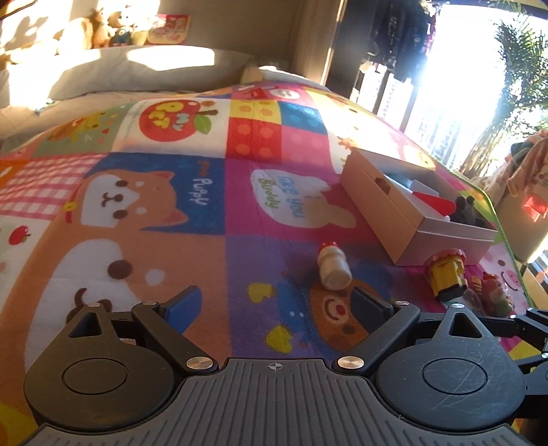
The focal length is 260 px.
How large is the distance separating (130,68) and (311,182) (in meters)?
1.29

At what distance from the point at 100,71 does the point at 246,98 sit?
111.1cm

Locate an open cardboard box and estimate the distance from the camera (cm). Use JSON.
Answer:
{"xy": [383, 209], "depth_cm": 29.3}

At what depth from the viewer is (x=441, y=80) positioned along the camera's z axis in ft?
6.82

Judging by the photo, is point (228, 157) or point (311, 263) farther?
point (228, 157)

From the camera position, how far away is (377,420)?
39 mm

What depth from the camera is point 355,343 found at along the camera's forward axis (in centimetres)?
17.7

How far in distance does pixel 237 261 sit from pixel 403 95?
341.3 centimetres

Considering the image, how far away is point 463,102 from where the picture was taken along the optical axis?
187.0 centimetres

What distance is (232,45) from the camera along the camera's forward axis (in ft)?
4.02

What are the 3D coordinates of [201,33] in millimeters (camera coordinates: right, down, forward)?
(-431, -1127, 1149)

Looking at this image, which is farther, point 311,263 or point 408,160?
point 408,160

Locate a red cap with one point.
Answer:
(328, 244)

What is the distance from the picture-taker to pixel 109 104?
817 mm

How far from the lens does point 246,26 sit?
46.39 inches

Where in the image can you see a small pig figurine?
[496,297]

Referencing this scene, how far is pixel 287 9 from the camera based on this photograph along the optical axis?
3.790 feet

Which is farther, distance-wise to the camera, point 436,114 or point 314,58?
point 436,114

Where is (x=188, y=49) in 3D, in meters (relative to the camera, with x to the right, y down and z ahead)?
(-0.461, -0.935, 1.071)

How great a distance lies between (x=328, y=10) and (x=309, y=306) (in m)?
1.26
